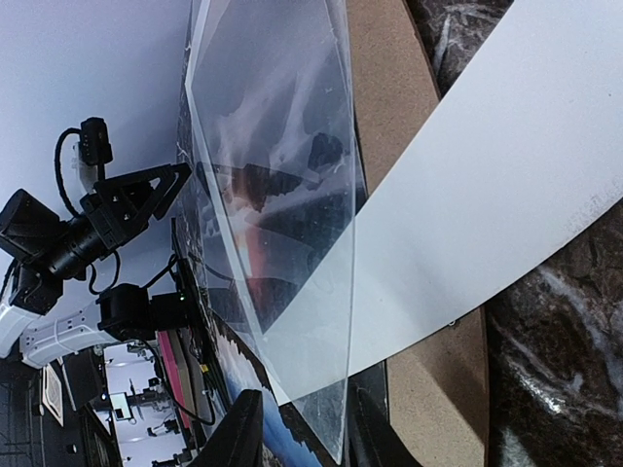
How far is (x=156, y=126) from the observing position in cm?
53.1

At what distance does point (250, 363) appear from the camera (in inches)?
10.68

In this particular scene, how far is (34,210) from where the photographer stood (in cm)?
28.3

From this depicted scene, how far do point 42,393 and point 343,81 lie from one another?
5.868 meters

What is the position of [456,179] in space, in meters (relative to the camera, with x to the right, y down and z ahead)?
(0.042, -0.015, 0.085)

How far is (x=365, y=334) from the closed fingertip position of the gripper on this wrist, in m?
0.044

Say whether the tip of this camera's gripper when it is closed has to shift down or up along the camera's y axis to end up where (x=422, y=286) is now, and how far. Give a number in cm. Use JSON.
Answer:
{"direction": "up", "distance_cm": 3.5}

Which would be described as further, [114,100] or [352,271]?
[114,100]

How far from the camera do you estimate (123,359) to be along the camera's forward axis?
10.723ft

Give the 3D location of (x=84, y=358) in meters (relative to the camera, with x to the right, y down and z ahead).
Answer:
(-0.763, 0.435, 0.938)

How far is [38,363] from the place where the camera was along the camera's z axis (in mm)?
422

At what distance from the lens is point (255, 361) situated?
0.260m

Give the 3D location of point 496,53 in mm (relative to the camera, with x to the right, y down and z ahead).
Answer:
(49, -45, 66)

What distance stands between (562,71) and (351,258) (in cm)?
10.0

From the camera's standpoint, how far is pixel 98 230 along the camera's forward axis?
0.295 metres

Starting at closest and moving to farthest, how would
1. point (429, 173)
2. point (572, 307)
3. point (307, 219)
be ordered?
point (572, 307) → point (429, 173) → point (307, 219)

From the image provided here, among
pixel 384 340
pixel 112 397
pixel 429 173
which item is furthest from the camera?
pixel 112 397

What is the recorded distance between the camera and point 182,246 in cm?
56.1

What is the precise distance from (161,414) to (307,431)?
367.0cm

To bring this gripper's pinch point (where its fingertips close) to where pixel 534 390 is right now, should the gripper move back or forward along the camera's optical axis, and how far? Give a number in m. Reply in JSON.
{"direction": "back", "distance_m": 0.025}

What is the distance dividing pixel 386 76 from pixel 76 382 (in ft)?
3.953

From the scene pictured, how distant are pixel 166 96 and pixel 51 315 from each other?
42.4cm

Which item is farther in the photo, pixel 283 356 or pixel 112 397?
pixel 112 397

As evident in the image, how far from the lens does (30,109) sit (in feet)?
1.326

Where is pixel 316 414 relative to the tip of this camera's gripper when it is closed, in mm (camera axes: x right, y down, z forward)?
(8, 52, 79)

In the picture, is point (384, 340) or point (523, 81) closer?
point (523, 81)

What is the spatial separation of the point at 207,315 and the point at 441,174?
40.3 cm
